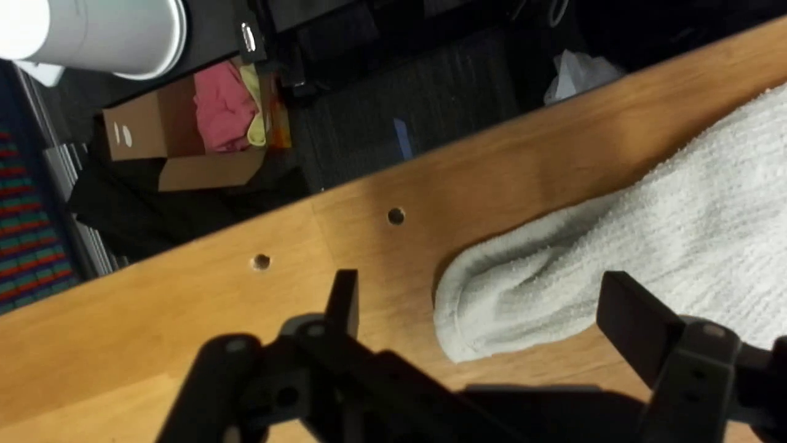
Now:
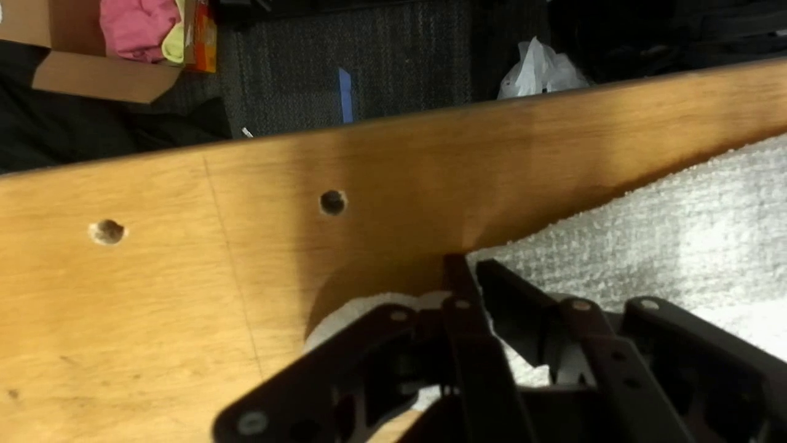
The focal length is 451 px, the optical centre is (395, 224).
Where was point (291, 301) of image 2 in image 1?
[380, 289]
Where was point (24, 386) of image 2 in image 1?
hidden
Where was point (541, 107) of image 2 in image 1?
[524, 123]
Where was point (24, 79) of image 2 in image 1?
[151, 186]
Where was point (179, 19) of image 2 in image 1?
[258, 111]
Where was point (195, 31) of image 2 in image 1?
[272, 117]
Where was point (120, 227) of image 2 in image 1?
[267, 258]
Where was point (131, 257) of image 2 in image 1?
[277, 276]
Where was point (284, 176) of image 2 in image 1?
[362, 205]
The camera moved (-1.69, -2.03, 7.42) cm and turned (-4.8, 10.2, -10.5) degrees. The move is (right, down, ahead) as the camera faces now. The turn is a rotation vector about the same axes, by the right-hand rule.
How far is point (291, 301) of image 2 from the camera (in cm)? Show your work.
In image 1: (380, 289)
Lens distortion: small
Corrected for the turn = (380, 289) rotated by (4.8, -10.2, 10.5) degrees = (291, 241)
Shift in y = 241 - 301 = -60 px
Pixels from centre = 241 - 224 = 17 px
Depth = (focal length * move down - pixels from centre * move ahead) / shift = (451 * (-2.03) - 17 * 7.42) / (-60) = (-915.53 - 126.14) / (-60) = -1041.67 / (-60) = 17.4 cm
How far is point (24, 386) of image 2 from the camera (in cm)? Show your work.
In image 1: hidden, so can't triangulate
Depth ~ 17.8 cm
